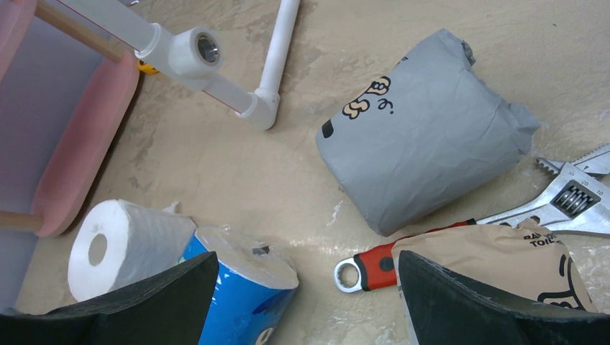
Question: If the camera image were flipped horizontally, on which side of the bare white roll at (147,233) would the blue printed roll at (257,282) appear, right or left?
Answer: Left.

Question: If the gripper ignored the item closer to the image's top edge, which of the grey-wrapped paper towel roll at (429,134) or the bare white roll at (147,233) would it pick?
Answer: The bare white roll.

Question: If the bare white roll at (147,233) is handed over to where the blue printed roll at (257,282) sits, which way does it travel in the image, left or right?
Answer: Right.

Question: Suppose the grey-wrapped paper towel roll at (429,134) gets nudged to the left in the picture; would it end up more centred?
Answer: Yes.

